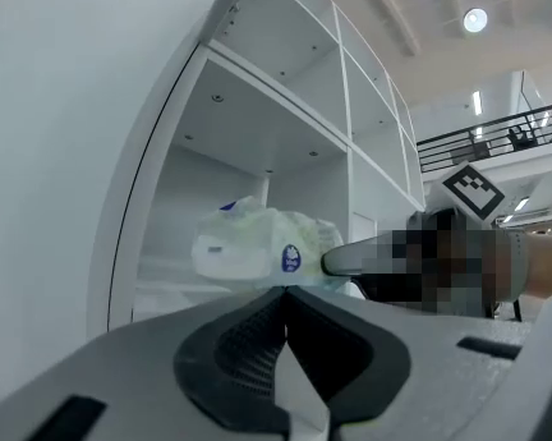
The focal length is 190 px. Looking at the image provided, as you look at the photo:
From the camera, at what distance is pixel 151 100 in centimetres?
12.1

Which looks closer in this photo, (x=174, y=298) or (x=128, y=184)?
(x=128, y=184)

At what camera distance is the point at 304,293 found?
10.5 cm

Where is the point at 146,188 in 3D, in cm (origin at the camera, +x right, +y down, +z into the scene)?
(-9.3, -2.1, 12.3)

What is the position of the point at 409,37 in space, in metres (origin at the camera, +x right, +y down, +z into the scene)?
(2.645, -3.493, 2.281)

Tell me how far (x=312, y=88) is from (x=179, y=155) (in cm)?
35.4

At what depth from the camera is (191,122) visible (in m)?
0.261

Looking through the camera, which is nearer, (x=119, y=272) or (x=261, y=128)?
(x=119, y=272)

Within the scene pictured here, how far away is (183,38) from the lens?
132mm

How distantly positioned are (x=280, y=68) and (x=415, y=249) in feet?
1.882

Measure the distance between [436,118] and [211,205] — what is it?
5.154m

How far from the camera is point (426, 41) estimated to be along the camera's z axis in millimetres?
2224

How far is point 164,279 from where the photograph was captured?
332 mm

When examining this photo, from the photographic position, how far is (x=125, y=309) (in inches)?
4.31

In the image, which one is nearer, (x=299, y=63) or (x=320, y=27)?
(x=320, y=27)

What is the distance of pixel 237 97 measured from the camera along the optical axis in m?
0.206

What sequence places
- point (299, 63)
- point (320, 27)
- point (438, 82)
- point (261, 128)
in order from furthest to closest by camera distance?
point (438, 82)
point (299, 63)
point (320, 27)
point (261, 128)

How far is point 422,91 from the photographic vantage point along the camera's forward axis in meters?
3.125

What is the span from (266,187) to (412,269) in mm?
376

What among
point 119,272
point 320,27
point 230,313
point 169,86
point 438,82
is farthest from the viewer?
point 438,82

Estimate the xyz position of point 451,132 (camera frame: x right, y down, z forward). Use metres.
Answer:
(3.727, -1.743, 2.922)

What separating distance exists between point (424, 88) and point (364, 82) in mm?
4748
